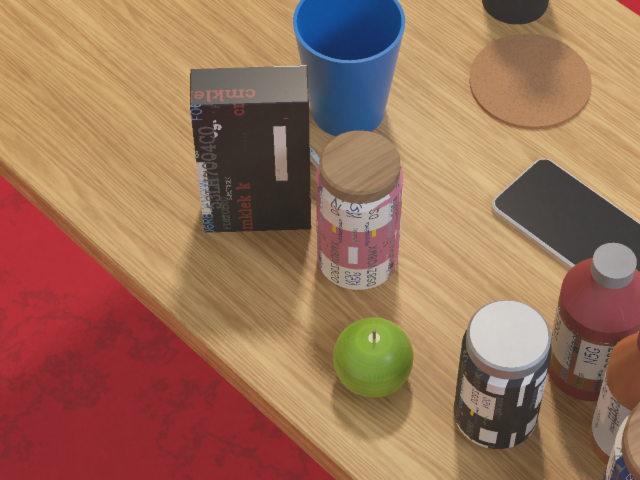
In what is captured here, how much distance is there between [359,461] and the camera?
46.70 inches

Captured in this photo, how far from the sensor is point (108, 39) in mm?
1425

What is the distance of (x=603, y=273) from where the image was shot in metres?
1.110

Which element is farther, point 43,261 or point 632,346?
point 43,261

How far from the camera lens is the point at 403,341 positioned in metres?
1.189

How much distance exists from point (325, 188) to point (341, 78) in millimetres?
130

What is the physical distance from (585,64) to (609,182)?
125 mm

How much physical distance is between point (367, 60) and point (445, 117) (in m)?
0.135

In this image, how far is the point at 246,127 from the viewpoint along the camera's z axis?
47.05 inches

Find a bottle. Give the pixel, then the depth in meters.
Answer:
[593, 319], 1.132 meters

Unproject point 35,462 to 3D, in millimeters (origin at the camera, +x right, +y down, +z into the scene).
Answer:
(-340, 266, 1929)

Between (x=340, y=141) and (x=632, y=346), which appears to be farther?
(x=340, y=141)

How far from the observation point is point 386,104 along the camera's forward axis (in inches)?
53.39

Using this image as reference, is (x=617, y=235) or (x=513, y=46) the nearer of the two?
(x=617, y=235)

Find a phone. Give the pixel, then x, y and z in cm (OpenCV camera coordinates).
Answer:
[564, 214], at (19.7, -2.1, 130.3)

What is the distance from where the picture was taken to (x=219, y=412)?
1.966 m

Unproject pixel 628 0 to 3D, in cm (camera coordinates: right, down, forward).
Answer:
(45.0, -34.9, 235.2)

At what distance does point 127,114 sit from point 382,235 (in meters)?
0.286

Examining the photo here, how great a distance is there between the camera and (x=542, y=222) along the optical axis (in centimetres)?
129.8
